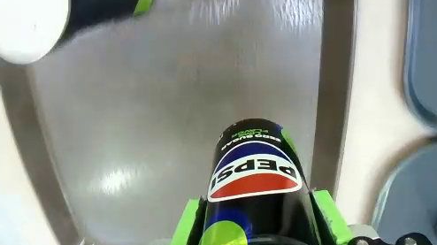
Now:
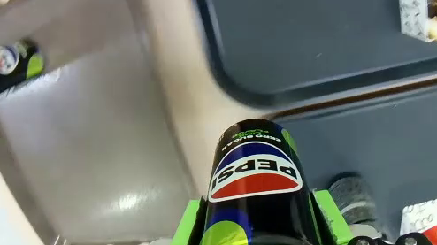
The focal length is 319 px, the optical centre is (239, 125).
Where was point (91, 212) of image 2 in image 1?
[148, 220]
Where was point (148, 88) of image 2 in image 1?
[307, 74]
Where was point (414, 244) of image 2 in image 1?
on the gripper
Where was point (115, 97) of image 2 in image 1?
[254, 75]
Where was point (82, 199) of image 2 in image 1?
[141, 202]
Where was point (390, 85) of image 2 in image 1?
out of view
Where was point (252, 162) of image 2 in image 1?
moved
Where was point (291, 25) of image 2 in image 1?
out of view
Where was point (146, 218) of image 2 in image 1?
hidden
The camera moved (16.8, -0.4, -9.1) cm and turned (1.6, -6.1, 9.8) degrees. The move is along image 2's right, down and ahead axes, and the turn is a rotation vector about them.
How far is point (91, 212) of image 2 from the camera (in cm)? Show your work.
In image 1: (148, 220)
Lens distortion: too large to triangulate
Depth ~ 40.8 cm
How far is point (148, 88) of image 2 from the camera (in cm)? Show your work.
In image 1: (307, 74)
Lens distortion: small
Without the rotation = (307, 74) rotated by (-1.6, 6.1, -9.8) degrees = (334, 68)
Parallax in x = 334 - 148 = 186 px
Pixels from centre = 334 - 239 = 95 px
Depth = (focal length * move right - pixels from centre * move ahead) / parallax = (319 * 16.8 - 95 * (-9.1)) / 186 = (5359.2 - (-864.5)) / 186 = 6223.7 / 186 = 33.5 cm
